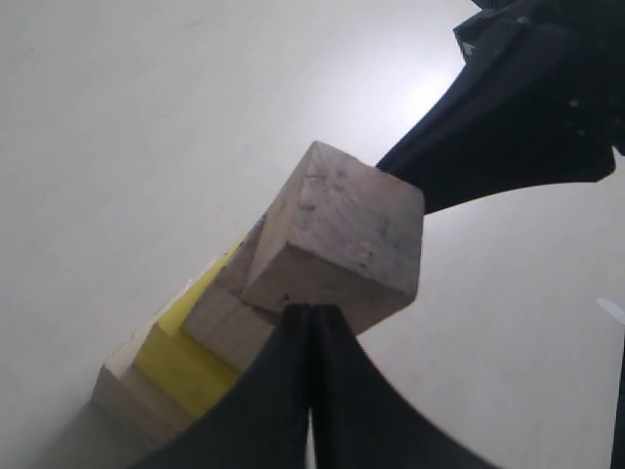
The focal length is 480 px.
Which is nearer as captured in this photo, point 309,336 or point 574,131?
point 309,336

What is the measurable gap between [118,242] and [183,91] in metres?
0.162

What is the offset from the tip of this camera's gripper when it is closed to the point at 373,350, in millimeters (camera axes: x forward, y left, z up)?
(258, -48, -76)

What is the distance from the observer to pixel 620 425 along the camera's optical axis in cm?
44.7

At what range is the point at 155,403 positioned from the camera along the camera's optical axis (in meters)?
0.224

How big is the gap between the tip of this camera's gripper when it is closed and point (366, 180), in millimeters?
48

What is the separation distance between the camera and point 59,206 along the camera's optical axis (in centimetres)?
33.3

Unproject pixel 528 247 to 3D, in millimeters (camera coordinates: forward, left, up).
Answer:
(524, -236, -38)

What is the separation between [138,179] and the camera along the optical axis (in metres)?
0.370

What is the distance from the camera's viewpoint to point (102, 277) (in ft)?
1.053

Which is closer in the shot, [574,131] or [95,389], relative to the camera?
[574,131]

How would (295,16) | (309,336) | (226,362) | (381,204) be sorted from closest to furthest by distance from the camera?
(309,336), (381,204), (226,362), (295,16)

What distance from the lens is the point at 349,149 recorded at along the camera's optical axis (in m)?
0.485

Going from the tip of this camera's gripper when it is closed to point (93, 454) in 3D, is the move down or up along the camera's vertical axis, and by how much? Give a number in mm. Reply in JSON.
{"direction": "down", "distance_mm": 102}

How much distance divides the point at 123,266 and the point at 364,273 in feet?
0.833

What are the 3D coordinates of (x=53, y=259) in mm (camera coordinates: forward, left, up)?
(314, 167, -30)

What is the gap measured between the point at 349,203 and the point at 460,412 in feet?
1.037

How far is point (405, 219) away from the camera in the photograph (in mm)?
138

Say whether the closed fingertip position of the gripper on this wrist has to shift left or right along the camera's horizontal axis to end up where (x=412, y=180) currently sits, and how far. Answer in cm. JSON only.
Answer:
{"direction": "right", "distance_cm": 3.1}

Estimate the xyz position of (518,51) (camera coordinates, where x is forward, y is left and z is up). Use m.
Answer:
(0.139, -0.060, 0.046)

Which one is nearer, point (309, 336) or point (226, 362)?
point (309, 336)

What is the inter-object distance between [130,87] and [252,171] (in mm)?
124

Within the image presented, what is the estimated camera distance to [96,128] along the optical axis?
37.7 centimetres

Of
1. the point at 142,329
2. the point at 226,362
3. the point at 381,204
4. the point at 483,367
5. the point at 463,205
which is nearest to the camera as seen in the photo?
the point at 381,204

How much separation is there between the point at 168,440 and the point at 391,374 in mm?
189

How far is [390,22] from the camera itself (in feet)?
2.117

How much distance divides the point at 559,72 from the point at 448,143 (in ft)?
0.112
